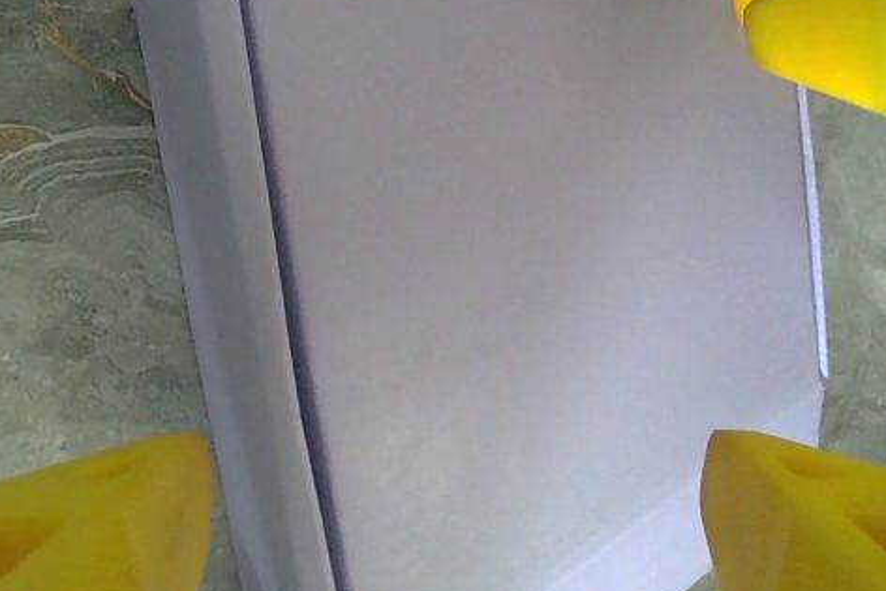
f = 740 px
How far must you still advance to be level with the paper box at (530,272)? Measure in millimetres.
69

What side-to-side motion aligns the claw with the paper box? Measure in millimetres.
right: 16

